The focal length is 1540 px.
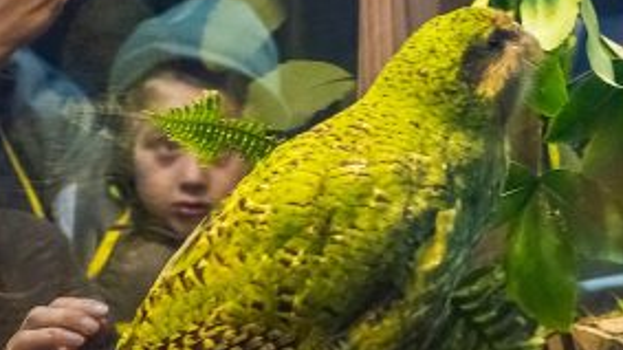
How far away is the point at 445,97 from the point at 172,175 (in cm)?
47

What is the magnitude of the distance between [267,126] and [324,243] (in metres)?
0.43

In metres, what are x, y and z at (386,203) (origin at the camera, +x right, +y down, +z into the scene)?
(0.09, 0.03, 1.85)

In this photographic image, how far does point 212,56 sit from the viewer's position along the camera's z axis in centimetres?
226

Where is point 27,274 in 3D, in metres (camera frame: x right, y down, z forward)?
(-0.38, 0.13, 2.10)

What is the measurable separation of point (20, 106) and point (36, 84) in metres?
0.04

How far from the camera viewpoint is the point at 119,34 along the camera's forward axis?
2.17 m

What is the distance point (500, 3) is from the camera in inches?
90.3

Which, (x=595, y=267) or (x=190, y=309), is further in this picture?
(x=595, y=267)

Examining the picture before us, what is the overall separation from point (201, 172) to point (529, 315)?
0.52 meters

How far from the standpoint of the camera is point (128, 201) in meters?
2.20

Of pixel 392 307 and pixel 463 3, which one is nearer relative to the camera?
pixel 392 307

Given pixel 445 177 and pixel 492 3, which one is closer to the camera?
pixel 445 177

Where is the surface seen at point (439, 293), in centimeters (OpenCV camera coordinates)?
(16, 15, 188)

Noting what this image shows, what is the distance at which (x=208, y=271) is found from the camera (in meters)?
1.86

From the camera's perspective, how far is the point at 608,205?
2256 mm

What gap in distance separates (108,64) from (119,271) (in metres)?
0.29

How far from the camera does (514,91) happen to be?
6.57ft

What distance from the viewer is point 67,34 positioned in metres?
2.11

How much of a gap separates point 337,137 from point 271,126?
14.2 inches

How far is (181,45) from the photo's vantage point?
7.32 feet
